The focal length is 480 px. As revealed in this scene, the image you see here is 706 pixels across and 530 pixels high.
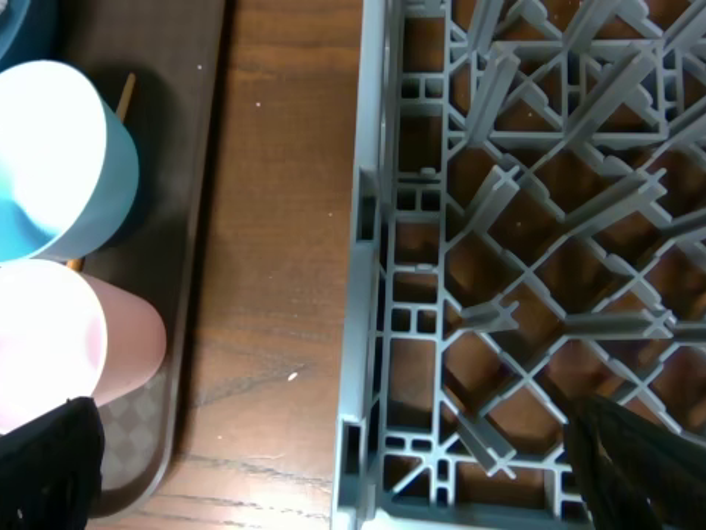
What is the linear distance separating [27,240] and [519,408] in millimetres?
309

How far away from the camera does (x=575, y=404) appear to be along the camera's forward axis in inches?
10.23

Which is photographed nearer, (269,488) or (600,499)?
(600,499)

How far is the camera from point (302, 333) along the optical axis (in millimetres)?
277

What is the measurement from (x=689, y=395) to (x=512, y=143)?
16.1cm

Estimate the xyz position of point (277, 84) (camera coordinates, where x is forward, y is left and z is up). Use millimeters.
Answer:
(303, 49, 115)

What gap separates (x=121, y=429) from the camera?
0.28 m

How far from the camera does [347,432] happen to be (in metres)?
0.18

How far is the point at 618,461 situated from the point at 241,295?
23.0cm

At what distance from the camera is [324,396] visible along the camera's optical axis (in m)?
0.27

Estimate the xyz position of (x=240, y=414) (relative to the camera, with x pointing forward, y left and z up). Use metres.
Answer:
(0.273, 0.066, -0.086)

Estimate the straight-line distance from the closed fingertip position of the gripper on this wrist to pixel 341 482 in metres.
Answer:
0.09

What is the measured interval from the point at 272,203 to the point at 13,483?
0.774 feet

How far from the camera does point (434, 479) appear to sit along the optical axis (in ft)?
0.81

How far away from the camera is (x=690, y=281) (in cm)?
26.4

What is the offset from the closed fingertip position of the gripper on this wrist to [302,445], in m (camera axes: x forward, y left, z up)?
(0.173, 0.024, -0.067)

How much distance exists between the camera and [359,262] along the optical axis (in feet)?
0.59

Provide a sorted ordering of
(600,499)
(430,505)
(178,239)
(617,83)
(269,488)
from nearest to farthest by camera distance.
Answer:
(600,499), (617,83), (430,505), (269,488), (178,239)

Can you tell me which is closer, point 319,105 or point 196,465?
point 196,465

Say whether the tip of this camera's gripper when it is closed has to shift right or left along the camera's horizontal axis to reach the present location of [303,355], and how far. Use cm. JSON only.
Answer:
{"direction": "left", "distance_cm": 2.4}

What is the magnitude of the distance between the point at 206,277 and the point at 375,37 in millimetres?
169

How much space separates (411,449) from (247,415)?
0.09m

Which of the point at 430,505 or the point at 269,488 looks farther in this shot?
the point at 269,488

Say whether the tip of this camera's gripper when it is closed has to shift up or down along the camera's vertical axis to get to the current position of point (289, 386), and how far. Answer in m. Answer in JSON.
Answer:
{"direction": "down", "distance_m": 0.035}

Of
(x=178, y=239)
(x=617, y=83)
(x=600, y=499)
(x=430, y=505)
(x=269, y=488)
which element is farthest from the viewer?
(x=178, y=239)

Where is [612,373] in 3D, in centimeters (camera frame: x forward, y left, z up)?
(26.0, -13.7, -5.7)

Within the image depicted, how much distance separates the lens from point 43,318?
23.9cm
